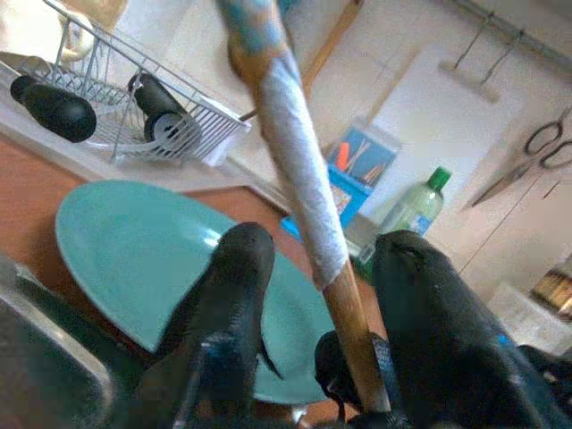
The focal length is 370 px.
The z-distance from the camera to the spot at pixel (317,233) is 7.0 cm.
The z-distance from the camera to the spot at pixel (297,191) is 6.6 cm.
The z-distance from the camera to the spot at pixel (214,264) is 8.1 cm.
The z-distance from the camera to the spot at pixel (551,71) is 62.4 cm.
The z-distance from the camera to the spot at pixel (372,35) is 67.9 cm.
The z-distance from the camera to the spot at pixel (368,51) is 68.5 cm.
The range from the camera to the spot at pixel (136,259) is 25.6 cm.
